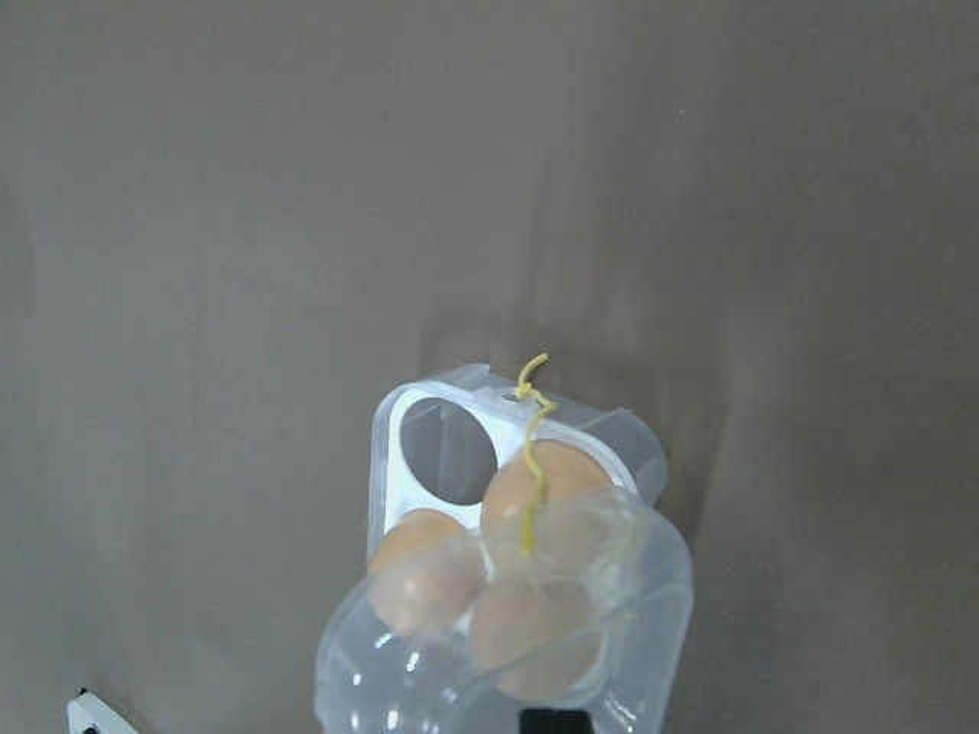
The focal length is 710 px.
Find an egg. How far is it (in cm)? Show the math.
Location: (426, 569)
Edge pixels: (380, 618), (464, 534)
Apparent span = √((464 − 380)² + (618 − 534)²) = 119 px
Actual span ≈ 3.2 cm
Distance from the camera = focal length × actual span ÷ apparent span = 710 × 3.2 ÷ 119 = 19.1 cm
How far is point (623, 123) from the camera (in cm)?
21.9
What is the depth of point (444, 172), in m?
0.26
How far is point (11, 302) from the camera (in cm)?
46.3
